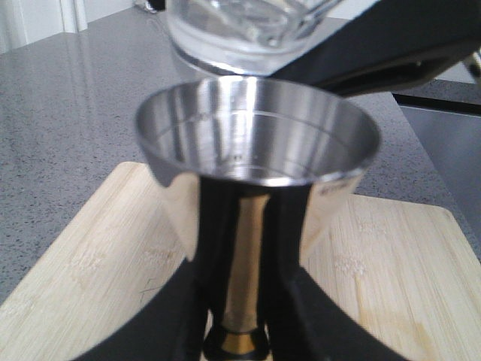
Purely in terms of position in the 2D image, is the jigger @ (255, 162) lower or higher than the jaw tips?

Higher

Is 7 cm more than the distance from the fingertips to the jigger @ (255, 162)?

Yes

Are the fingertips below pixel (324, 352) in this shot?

No

